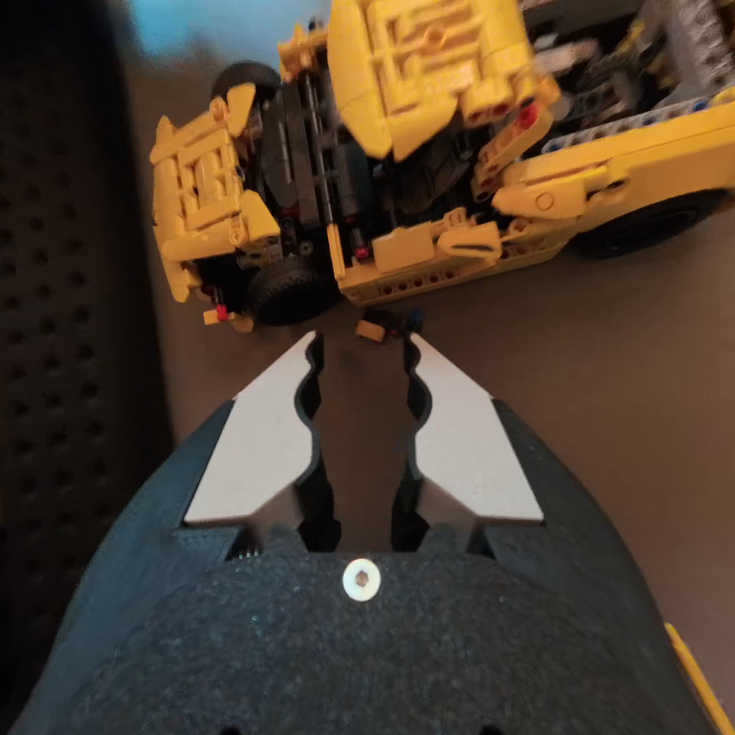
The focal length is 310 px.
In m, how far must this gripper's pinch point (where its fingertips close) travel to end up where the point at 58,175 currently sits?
0.215

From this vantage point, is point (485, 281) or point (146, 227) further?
point (146, 227)

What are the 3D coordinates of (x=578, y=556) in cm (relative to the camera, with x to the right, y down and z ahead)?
(3.8, 3.4, 5.6)

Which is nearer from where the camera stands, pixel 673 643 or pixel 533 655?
pixel 533 655

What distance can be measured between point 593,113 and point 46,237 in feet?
0.956

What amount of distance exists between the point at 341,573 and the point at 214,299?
0.138 m

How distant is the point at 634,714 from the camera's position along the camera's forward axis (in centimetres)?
3.7

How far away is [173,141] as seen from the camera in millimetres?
148

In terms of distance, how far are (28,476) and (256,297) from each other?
0.169 m

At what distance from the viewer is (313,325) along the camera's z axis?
0.576 ft

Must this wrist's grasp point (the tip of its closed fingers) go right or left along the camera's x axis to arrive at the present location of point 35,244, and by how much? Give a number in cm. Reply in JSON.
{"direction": "left", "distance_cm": 19.8}

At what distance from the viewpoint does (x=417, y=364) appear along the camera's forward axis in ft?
0.358

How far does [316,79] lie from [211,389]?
162 millimetres

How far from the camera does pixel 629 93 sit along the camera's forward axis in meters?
0.131

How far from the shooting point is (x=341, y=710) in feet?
0.124

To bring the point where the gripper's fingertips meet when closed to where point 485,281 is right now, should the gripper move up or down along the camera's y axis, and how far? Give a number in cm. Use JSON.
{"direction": "up", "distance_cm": 3.0}

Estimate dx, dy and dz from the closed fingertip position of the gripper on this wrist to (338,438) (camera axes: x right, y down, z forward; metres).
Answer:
(-0.015, 0.054, 0.016)

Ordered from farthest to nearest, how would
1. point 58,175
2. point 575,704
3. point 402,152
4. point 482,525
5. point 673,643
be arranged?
1. point 58,175
2. point 673,643
3. point 402,152
4. point 482,525
5. point 575,704

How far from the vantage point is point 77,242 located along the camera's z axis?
0.593 ft

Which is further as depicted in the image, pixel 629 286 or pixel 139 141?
pixel 139 141

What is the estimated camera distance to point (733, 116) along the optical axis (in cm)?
10.2

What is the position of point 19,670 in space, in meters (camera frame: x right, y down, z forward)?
(-0.184, 0.160, 0.163)

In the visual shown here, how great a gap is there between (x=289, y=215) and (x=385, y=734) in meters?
0.157

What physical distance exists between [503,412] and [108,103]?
0.971 ft

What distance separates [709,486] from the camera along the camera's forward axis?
0.140m

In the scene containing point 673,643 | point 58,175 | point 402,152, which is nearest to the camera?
point 402,152

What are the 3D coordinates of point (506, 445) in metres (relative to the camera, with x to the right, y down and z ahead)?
(0.035, 0.020, 0.078)
